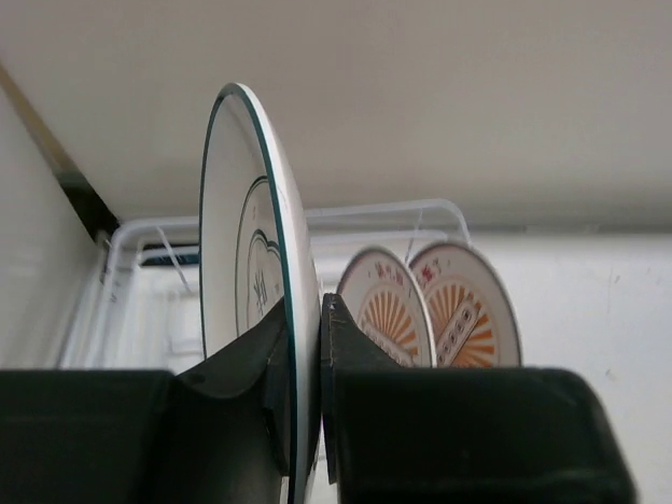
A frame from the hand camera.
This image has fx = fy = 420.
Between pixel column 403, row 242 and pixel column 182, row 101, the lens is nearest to pixel column 182, row 101.
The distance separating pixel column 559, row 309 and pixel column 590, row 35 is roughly 277 mm.
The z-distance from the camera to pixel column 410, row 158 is 447 mm.
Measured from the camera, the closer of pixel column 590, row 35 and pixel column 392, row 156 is pixel column 590, row 35.
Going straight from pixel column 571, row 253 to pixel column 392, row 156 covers 257 mm.
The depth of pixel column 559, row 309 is 473 mm.
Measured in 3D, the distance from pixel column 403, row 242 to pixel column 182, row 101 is 286 mm.
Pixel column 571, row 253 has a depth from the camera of 513 mm.
